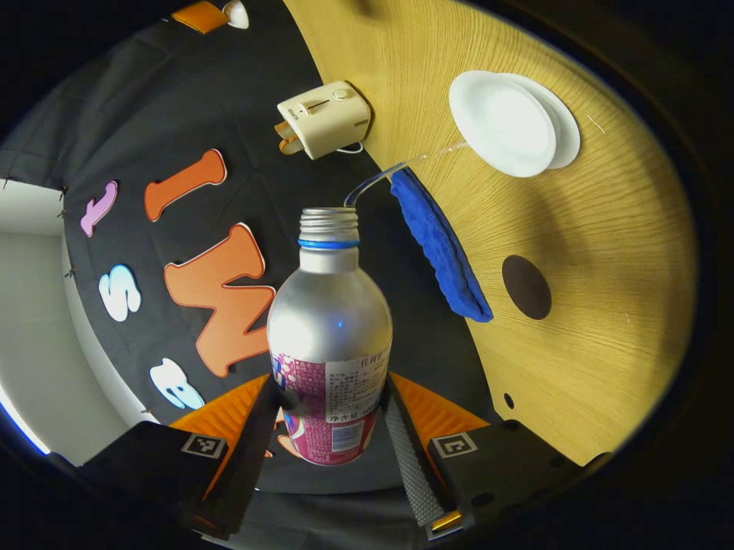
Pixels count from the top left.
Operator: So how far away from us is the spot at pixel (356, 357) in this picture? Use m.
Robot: about 0.096 m
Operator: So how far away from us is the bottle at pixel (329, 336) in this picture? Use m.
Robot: about 0.093 m
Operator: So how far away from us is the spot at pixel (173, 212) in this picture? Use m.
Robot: about 0.529 m
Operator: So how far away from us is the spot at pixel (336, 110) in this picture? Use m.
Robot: about 0.377 m
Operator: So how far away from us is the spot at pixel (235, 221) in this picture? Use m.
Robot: about 0.564 m
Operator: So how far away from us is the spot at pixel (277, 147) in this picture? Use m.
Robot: about 0.526 m
